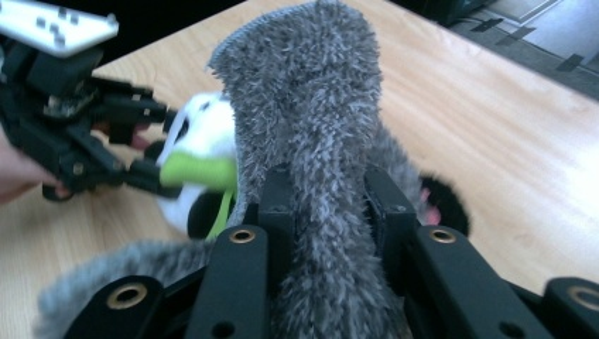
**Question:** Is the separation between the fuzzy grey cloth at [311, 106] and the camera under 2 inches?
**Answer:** No

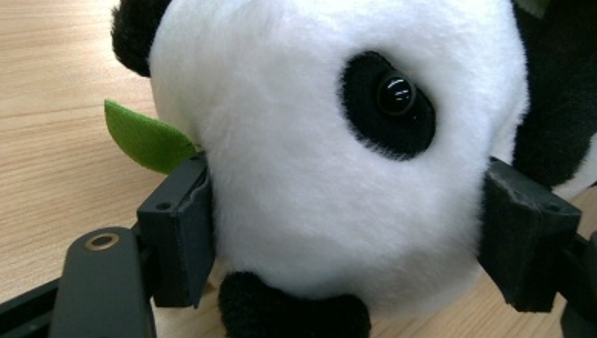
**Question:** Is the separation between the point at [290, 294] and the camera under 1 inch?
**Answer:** No

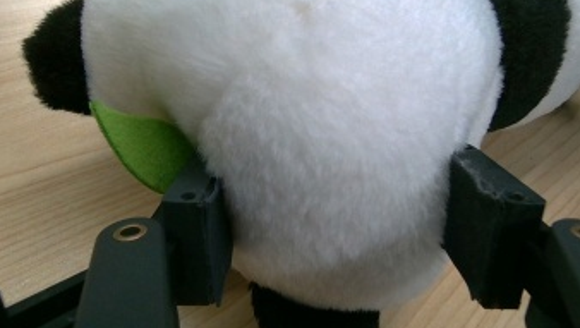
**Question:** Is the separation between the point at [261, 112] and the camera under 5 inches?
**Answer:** Yes

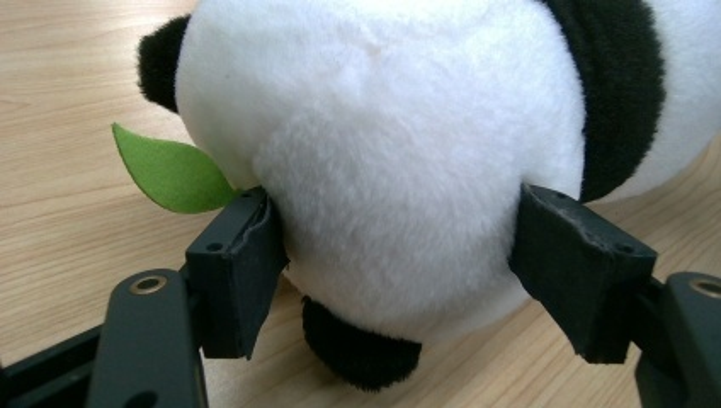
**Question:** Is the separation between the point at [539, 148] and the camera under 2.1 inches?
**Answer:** No

